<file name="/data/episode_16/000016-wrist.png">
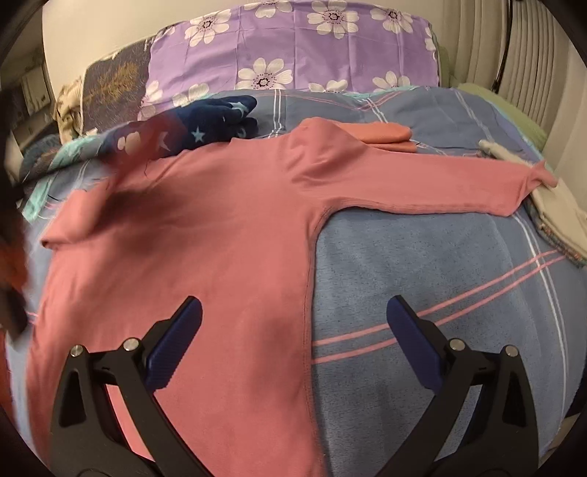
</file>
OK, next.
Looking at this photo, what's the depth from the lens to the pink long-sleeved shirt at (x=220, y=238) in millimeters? 209 millimeters.
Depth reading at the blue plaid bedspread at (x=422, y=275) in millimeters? 174 millimeters.
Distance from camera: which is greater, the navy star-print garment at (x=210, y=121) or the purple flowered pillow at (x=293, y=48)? The purple flowered pillow.
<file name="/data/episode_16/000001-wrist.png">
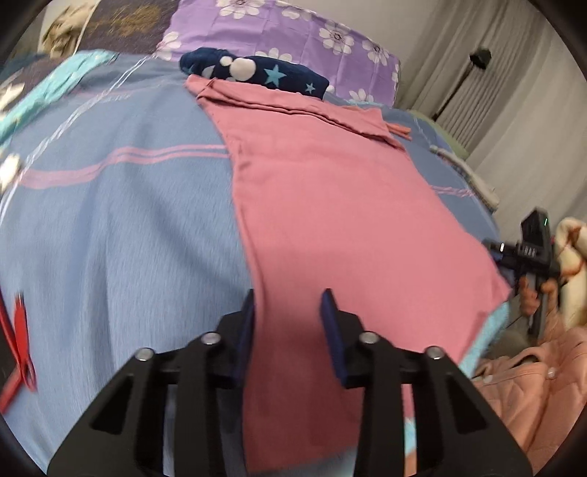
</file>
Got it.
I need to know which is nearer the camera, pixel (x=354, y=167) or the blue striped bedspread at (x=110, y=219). The blue striped bedspread at (x=110, y=219).
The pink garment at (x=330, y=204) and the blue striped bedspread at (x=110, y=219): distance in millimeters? 175 millimeters.
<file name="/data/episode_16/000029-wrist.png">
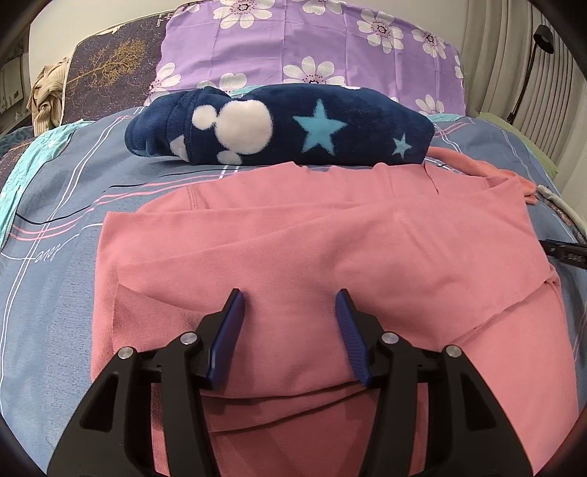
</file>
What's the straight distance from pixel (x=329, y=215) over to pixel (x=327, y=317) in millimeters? 72 millimeters.
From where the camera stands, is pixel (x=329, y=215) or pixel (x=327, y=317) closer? Pixel (x=327, y=317).
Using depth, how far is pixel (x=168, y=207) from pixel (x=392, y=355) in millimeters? 172 millimeters.
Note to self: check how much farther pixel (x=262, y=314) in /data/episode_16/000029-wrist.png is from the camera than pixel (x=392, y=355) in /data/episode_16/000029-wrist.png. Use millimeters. 42 millimeters.
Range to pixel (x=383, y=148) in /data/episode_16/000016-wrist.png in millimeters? 301 millimeters.
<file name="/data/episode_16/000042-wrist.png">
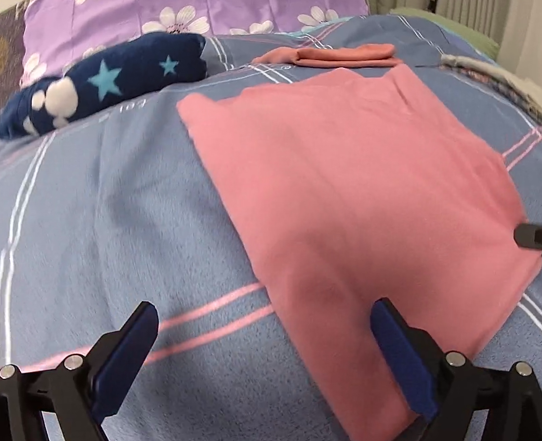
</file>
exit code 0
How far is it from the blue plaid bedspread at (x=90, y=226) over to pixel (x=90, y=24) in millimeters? 976 millimeters.
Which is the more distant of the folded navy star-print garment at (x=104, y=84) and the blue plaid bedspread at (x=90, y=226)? The folded navy star-print garment.
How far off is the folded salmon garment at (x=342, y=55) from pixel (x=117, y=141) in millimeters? 324 millimeters.
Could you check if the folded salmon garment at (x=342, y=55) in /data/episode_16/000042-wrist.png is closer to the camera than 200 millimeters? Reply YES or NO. NO.
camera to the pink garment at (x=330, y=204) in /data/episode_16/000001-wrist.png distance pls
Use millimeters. 192 millimeters.
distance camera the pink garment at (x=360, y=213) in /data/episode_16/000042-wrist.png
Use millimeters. 148 millimeters.
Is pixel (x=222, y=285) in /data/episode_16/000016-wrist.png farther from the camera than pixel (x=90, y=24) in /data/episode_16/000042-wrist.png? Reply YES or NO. NO.
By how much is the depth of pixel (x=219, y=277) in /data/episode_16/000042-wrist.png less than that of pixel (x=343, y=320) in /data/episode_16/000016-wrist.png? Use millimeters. 25 millimeters.
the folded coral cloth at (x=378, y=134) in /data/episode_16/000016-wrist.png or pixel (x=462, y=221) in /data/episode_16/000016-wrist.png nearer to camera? Pixel (x=462, y=221) in /data/episode_16/000016-wrist.png.
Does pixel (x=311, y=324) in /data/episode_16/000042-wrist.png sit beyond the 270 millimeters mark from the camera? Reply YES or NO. NO.
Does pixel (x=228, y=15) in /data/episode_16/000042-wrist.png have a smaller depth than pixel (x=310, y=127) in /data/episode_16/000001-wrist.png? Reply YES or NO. NO.
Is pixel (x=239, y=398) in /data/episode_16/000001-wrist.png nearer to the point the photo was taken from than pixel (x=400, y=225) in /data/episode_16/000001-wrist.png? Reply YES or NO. YES.
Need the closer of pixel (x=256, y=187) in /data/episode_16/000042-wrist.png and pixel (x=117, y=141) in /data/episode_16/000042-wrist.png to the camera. Pixel (x=256, y=187) in /data/episode_16/000042-wrist.png.
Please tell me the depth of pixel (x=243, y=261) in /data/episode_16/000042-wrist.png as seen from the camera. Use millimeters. 141 millimeters.
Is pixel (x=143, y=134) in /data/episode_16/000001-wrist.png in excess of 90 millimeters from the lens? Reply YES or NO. YES.
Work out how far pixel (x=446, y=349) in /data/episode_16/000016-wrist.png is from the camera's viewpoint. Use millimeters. 61 millimeters.
